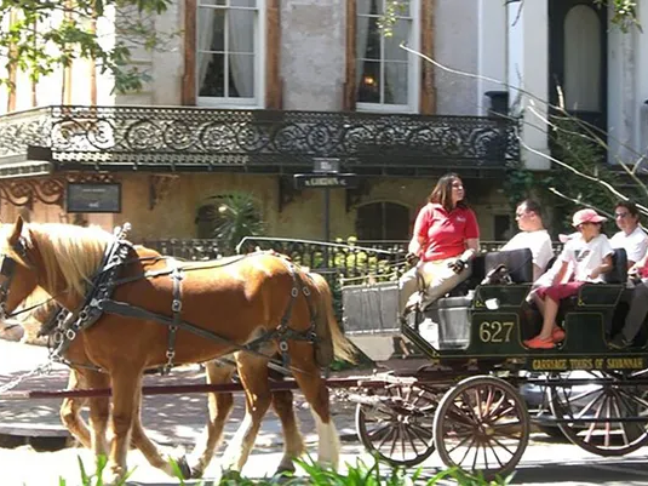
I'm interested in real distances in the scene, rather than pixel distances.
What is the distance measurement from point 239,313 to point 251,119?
38.2 feet

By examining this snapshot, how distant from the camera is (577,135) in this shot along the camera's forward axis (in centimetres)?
2109

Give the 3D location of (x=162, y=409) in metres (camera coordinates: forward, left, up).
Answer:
(16.55, 1.88, -1.94)

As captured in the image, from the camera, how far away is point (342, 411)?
52.6 ft

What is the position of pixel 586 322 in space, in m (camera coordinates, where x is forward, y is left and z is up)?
(11.14, -2.08, -0.63)

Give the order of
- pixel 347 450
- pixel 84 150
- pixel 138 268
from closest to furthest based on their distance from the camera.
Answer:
1. pixel 138 268
2. pixel 347 450
3. pixel 84 150

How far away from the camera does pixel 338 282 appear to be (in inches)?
755

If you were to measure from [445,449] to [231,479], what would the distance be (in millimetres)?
3386

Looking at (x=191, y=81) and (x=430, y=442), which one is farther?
(x=191, y=81)

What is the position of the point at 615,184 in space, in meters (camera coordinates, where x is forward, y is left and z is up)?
(21.70, -4.50, 0.90)

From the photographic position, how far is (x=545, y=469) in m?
11.7

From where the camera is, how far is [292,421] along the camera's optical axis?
36.4 feet

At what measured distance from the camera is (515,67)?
76.8ft

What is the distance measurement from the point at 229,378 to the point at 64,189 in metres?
11.2

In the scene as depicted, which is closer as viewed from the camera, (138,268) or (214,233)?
(138,268)

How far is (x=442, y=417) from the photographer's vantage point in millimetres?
10482

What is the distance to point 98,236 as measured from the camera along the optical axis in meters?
10.6

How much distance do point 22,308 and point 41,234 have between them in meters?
0.55

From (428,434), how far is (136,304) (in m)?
2.66

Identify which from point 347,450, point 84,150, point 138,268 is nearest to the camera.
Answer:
point 138,268

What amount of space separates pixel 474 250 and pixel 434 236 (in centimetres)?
34

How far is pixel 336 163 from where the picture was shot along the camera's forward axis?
18126mm

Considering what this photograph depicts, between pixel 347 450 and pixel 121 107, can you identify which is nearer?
pixel 347 450
